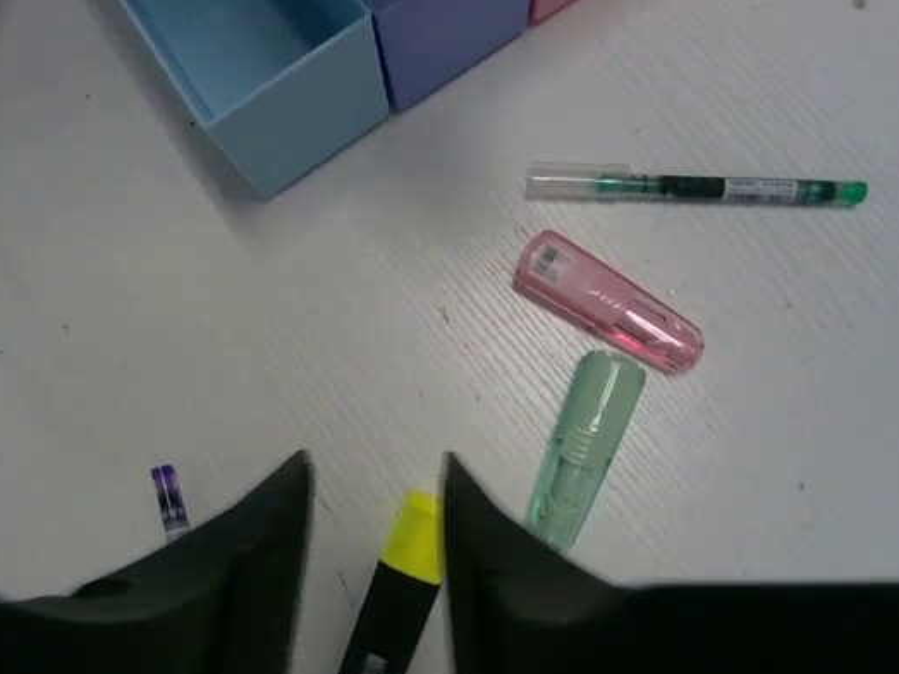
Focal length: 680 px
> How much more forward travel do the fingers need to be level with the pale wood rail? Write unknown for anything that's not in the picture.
unknown
